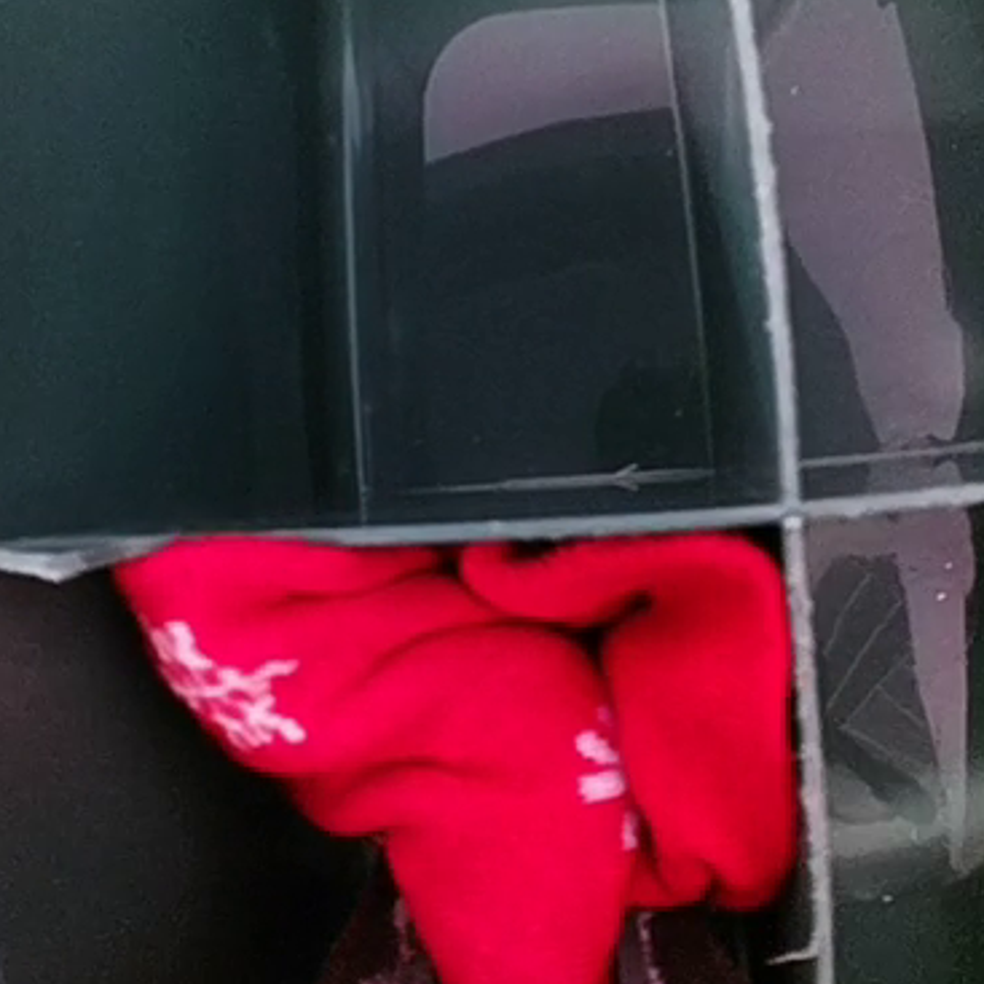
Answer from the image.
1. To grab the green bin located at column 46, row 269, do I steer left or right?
left
